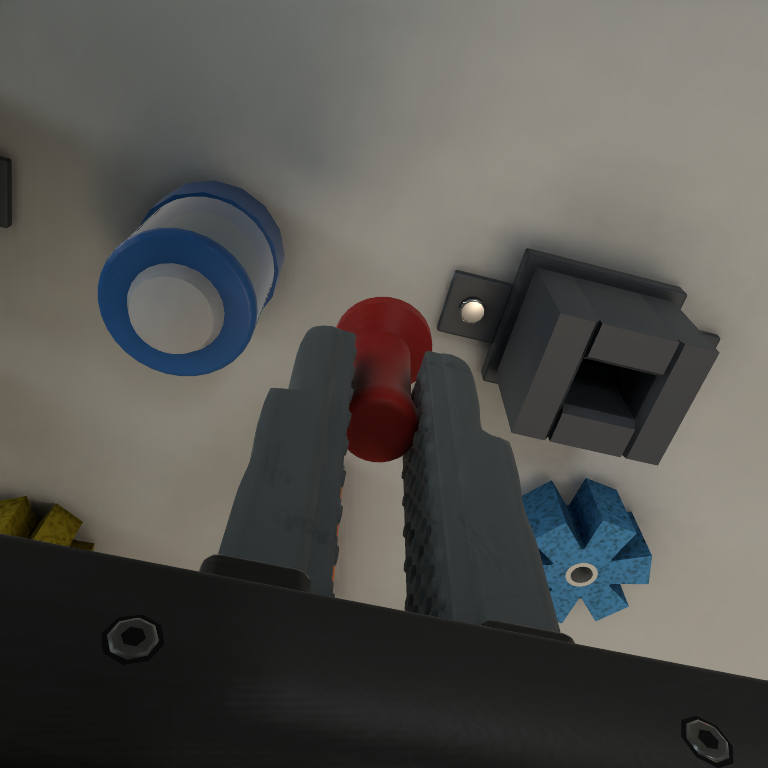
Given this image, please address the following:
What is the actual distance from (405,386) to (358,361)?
14 mm

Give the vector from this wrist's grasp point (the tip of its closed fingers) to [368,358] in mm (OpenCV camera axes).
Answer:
(-2, -5, -4)

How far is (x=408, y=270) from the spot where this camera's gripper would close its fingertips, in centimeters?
11.0

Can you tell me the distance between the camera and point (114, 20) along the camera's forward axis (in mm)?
215

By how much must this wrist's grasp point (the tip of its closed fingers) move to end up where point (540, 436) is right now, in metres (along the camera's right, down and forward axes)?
(0.052, 0.018, 0.079)

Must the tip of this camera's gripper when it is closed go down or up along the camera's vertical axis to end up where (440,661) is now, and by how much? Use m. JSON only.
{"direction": "down", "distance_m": 0.025}

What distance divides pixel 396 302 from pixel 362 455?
0.04m

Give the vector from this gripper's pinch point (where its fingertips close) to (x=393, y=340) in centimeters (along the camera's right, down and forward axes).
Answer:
(0.3, -0.9, 0.4)

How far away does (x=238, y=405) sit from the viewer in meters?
0.28

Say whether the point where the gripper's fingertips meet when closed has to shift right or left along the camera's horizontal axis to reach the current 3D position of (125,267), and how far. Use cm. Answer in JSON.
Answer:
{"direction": "left", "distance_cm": 7.2}

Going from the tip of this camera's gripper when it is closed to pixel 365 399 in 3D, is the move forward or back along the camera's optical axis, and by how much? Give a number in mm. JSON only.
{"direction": "back", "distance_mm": 21}

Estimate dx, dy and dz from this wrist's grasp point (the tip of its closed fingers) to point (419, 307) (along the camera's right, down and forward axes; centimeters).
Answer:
(1.4, -2.8, 10.9)

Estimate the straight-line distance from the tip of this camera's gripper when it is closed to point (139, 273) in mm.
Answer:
87

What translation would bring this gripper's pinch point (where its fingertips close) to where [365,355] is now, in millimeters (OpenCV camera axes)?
(-3, -5, -2)

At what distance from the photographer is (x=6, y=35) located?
21.8 centimetres

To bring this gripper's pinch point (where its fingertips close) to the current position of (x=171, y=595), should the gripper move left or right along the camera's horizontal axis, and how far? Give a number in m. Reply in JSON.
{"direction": "left", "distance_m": 0.018}

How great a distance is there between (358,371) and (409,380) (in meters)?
0.01

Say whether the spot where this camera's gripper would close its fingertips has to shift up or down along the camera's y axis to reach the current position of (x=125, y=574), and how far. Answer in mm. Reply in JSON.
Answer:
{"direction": "down", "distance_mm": 18}

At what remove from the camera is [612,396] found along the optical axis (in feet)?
0.80

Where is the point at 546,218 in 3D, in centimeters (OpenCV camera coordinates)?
(5.7, -5.8, 24.5)
